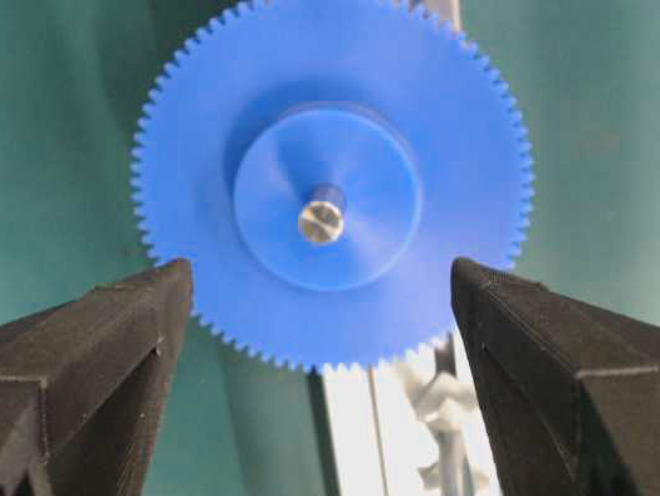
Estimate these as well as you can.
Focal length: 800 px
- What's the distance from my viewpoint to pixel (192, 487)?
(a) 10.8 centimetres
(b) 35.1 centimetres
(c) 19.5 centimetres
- (b) 35.1 centimetres
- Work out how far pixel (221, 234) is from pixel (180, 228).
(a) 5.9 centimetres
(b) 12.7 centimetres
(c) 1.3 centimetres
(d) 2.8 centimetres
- (c) 1.3 centimetres
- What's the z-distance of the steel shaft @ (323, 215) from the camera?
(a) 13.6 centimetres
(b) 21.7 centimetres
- (b) 21.7 centimetres
